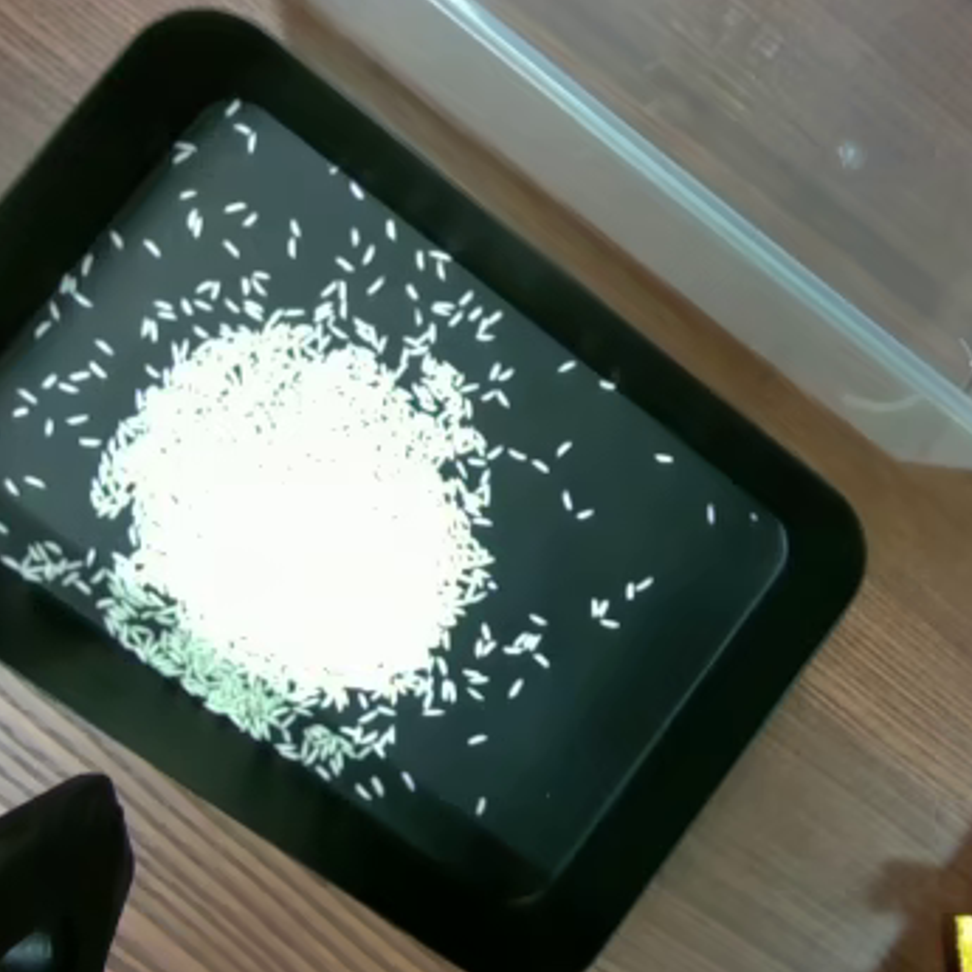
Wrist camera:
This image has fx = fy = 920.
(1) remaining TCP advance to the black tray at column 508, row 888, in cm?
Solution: 15.2 centimeters
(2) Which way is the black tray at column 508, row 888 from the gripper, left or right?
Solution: left
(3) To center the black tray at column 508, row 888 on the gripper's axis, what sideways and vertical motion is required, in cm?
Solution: left 2.3 centimeters, then down 18.6 centimeters
